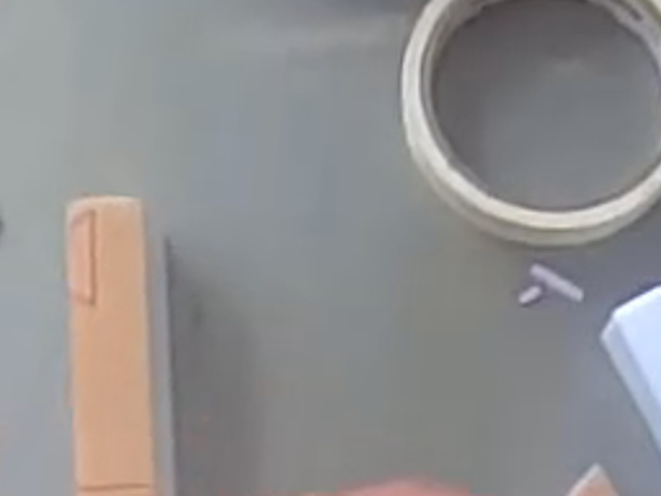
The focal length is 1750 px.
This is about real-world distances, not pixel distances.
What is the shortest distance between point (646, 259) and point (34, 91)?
0.200m

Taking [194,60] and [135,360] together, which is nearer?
[135,360]

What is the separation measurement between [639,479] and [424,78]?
13.9 centimetres

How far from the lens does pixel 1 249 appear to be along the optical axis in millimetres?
555

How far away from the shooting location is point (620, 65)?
21.82 inches

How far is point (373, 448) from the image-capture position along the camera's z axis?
1.729 feet

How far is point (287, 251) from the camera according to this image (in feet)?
1.813

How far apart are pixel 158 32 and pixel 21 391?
12.1cm

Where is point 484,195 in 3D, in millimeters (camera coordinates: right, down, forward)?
(46, -16, 527)

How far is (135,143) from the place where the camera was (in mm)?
562

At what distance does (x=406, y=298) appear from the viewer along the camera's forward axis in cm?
54.4

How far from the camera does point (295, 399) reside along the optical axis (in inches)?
21.09

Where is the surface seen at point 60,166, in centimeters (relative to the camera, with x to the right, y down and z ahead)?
(-8.4, -2.5, 56.0)

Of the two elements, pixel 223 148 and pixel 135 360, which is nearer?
pixel 135 360

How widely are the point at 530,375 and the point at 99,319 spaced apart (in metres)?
0.131

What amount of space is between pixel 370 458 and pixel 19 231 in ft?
0.432

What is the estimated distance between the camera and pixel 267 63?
0.566 metres

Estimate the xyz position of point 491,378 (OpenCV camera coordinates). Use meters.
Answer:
(0.049, 0.040, 0.533)

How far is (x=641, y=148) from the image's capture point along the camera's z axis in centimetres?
53.3

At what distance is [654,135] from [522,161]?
0.042 metres

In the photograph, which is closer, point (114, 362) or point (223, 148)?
point (114, 362)
